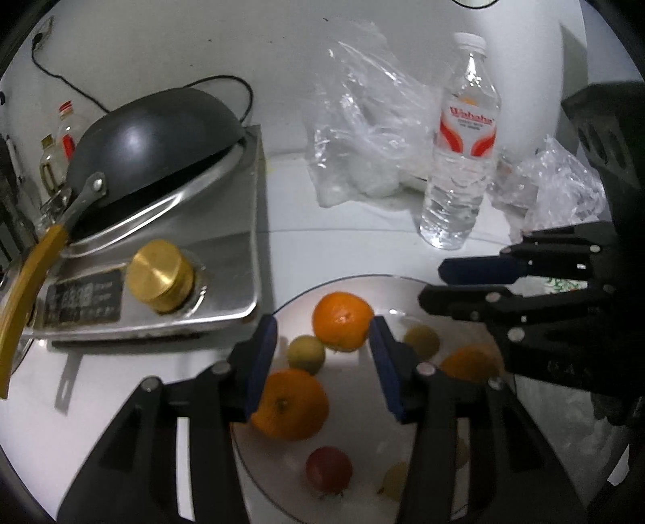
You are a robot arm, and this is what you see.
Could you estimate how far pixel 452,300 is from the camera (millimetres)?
116 mm
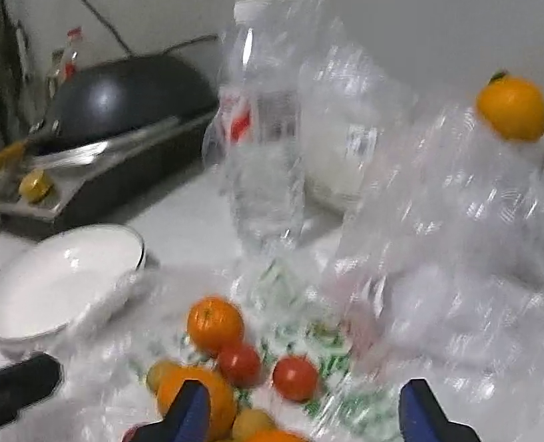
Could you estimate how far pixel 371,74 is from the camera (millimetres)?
383 mm
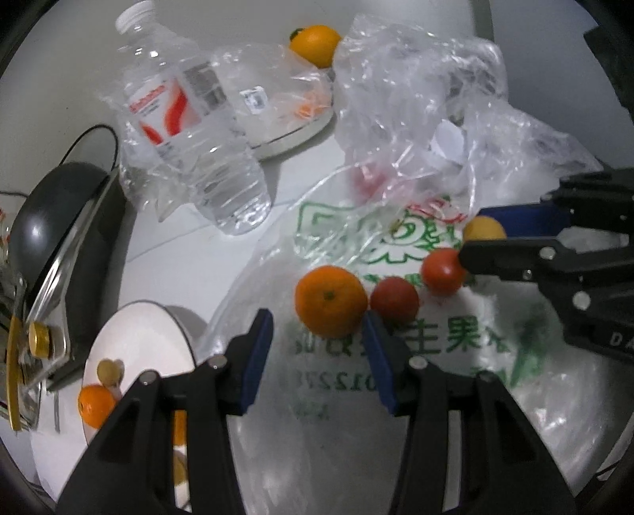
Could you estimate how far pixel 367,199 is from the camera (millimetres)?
153 mm
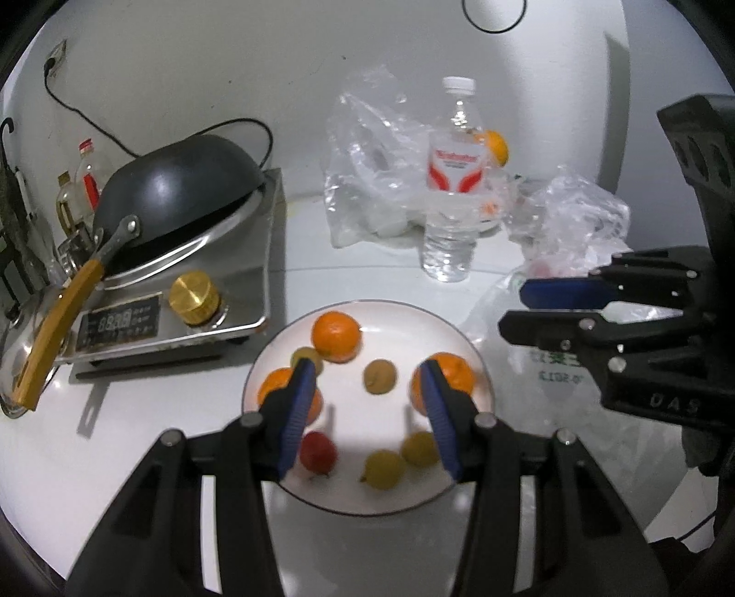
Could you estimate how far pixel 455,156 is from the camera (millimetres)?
230 mm
